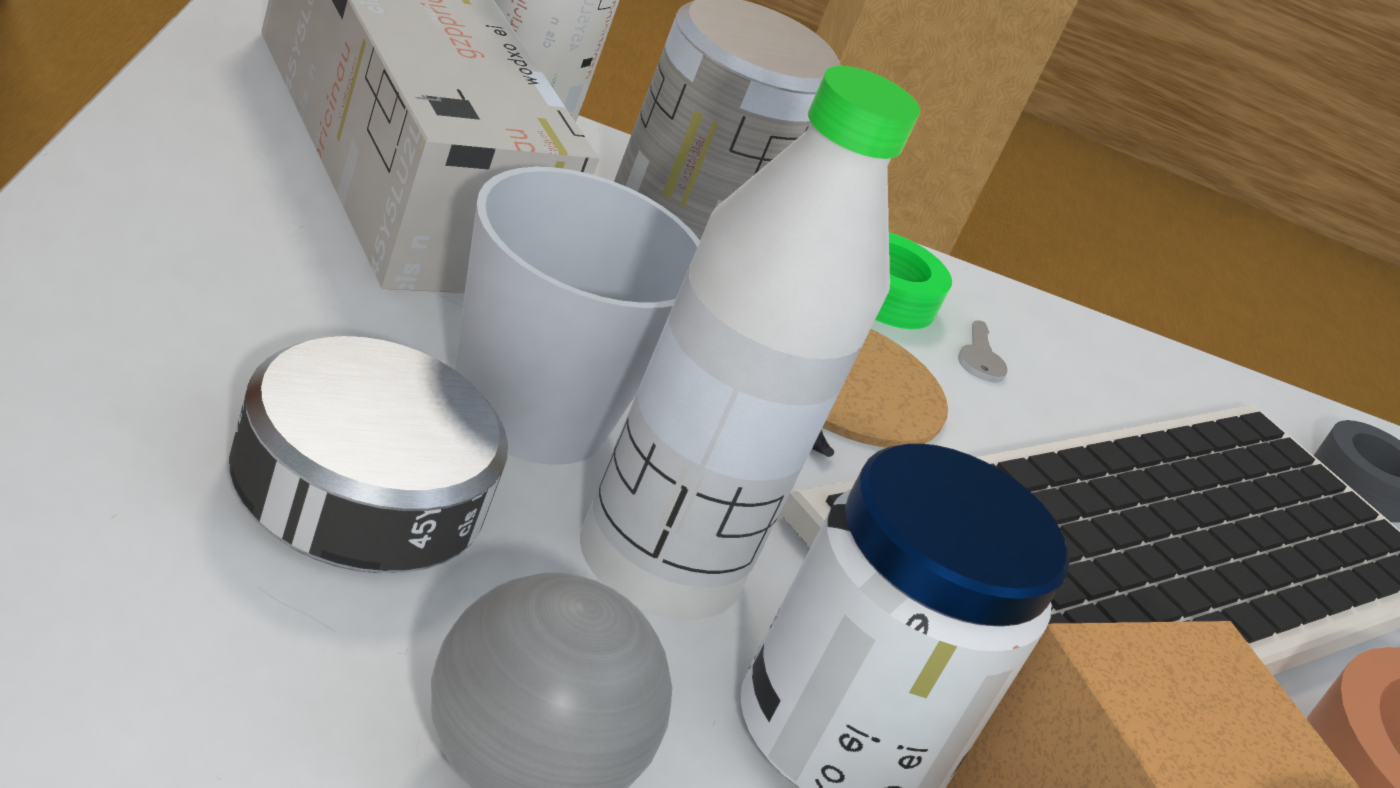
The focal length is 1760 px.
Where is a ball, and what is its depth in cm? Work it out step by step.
Pixel: (551, 687)
Edge pixels: (431, 680), (670, 680)
Size in pixels = 670 - 431 = 239 px
Physical size ~ 6.4 cm
Depth = focal length * physical size / size in pixels = 1760 * 6.4 / 239 = 47.1 cm
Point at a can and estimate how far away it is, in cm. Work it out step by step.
Pixel: (366, 454)
Edge pixels: (238, 421), (495, 489)
Size in pixels = sqrt((495 - 238)**2 + (489 - 421)**2) = 266 px
Physical size ~ 8.2 cm
Depth = focal length * physical size / size in pixels = 1760 * 8.2 / 266 = 54.3 cm
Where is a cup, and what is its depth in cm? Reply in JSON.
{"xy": [558, 331], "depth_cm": 58.4}
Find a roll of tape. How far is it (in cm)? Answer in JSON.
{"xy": [1365, 463], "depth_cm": 81.5}
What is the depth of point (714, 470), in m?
0.551
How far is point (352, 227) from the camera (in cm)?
70.9
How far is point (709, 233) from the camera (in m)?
0.532
